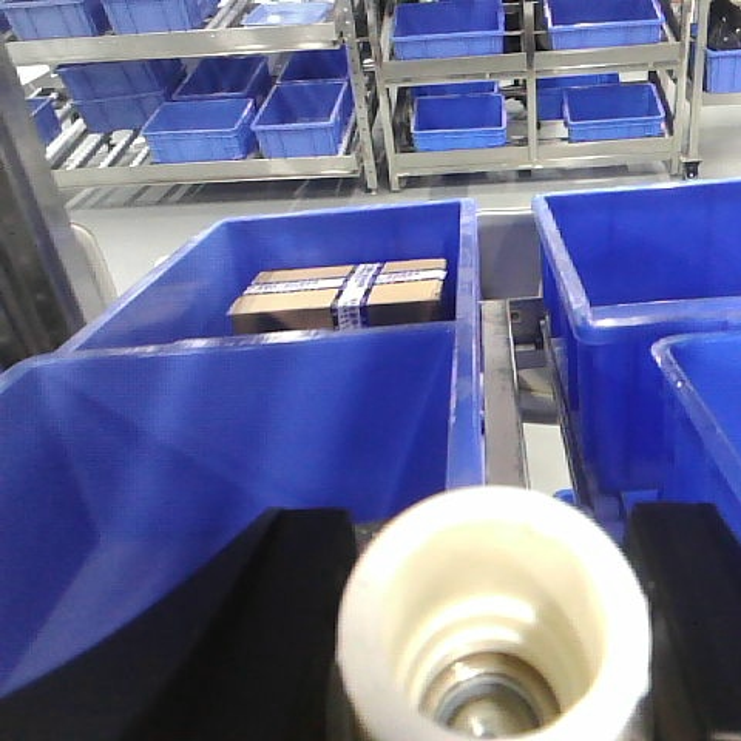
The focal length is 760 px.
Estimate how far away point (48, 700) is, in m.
0.068
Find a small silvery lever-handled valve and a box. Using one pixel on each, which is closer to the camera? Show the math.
Small silvery lever-handled valve: at (496, 610), depth ≈ 10.0 cm
Box: at (368, 294), depth ≈ 81.6 cm
Comparison: 10.0 < 81.6
Answer: small silvery lever-handled valve
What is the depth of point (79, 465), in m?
0.616
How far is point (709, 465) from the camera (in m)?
0.426
